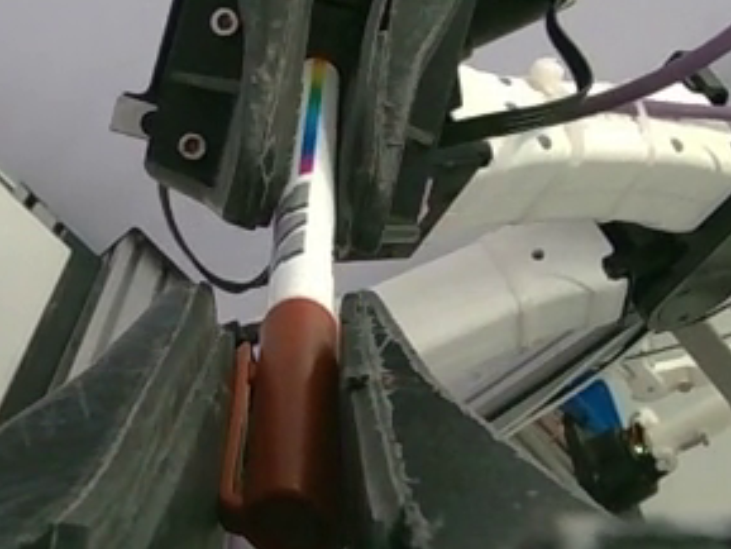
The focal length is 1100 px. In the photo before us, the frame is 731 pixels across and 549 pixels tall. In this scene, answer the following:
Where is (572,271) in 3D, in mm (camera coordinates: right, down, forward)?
(107, -2, 576)

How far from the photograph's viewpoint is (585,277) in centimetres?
57.3

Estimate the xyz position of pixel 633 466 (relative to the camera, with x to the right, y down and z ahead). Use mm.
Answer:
(371, 264, 1568)

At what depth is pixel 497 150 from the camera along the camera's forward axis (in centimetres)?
43.0

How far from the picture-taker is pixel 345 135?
8.00 inches

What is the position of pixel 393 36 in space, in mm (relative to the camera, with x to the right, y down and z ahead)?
(5, -48, 217)

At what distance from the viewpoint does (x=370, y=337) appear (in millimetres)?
126

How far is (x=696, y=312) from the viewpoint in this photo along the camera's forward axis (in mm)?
606

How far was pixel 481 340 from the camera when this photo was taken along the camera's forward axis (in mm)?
569

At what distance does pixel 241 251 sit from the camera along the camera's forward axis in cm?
91.2

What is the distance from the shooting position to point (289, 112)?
0.667 ft

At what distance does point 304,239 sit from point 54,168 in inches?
28.10

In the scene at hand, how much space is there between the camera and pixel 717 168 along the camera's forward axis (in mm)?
513

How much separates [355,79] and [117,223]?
0.684 meters
